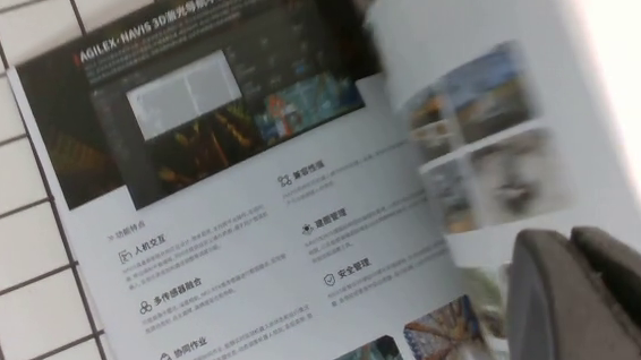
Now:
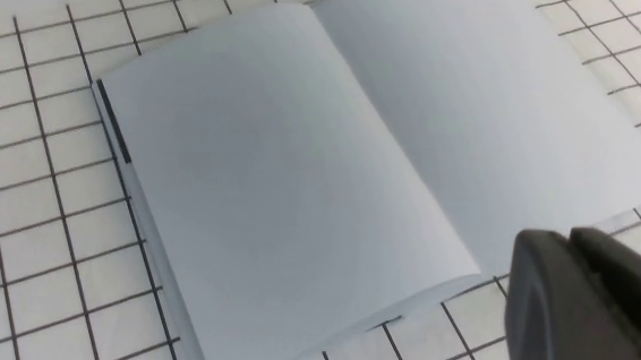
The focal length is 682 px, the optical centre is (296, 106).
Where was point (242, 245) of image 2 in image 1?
[238, 340]
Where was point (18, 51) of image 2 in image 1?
out of view
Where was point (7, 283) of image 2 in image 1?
out of view
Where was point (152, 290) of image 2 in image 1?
out of view
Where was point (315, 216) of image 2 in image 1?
[333, 296]
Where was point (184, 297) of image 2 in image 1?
out of view
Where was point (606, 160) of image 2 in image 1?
out of view
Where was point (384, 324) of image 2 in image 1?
out of view
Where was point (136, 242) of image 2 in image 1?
[96, 334]
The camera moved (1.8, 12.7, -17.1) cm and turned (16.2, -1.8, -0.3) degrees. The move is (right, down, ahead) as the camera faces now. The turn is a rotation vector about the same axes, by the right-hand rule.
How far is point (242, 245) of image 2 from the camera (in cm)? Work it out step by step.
In image 1: (238, 340)
Lens distortion: small
Corrected for the turn = (238, 340) rotated by (-16.2, 1.8, 0.3) degrees = (250, 585)
Shift in y = 585 - 245 = 340 px
Pixels from centre = 585 - 106 = 479 px
Depth = (focal length · move down - pixels from centre · move ahead) / shift = (682 · 12.7 - 479 · (-17.1)) / 340 = (8661.4 - (-8190.9)) / 340 = 16852.3 / 340 = 49.6 cm
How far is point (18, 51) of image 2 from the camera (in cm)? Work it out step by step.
In image 1: out of view, so can't triangulate
Depth ≈ 59.7 cm
